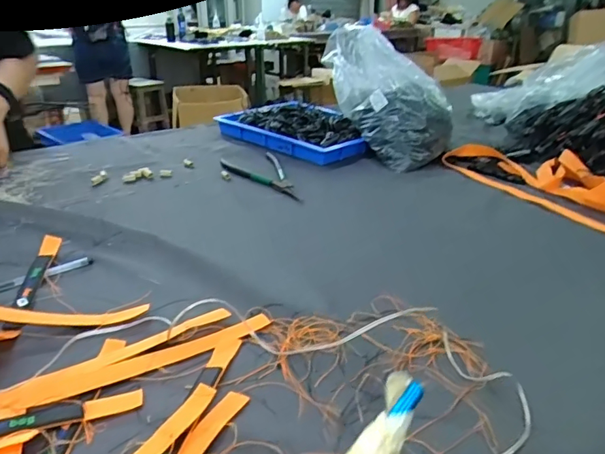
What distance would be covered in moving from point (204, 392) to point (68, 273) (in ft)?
0.93

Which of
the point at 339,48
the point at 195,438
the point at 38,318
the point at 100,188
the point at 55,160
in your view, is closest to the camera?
the point at 195,438

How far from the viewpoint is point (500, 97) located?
128.4 centimetres

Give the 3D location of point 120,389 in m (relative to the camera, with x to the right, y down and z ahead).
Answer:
(-0.156, 0.140, 0.415)

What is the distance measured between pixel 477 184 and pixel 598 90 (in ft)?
1.36

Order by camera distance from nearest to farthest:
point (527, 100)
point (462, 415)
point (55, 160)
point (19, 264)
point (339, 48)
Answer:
point (462, 415), point (19, 264), point (55, 160), point (339, 48), point (527, 100)

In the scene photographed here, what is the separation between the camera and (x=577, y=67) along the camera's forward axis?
46.37 inches

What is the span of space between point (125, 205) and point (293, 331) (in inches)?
17.13

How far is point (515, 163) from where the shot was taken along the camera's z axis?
94.2 centimetres

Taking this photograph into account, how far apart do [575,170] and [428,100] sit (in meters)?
0.30

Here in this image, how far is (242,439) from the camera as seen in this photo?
366mm

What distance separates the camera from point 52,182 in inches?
32.29

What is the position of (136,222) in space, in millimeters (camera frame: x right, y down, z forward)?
(-265, -7, 772)

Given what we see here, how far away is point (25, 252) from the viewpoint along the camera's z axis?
631 millimetres

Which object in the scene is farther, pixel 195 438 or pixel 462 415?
pixel 462 415

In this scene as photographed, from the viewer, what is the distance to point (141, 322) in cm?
48.7

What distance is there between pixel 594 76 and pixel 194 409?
1.16m

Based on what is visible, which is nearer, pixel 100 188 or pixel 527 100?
pixel 100 188

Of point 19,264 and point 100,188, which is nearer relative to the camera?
point 19,264

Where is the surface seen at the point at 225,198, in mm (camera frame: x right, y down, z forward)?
(-128, -47, 800)

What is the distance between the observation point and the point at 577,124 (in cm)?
96.3

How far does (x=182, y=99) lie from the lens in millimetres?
2672

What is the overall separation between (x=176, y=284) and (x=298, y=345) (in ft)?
0.61
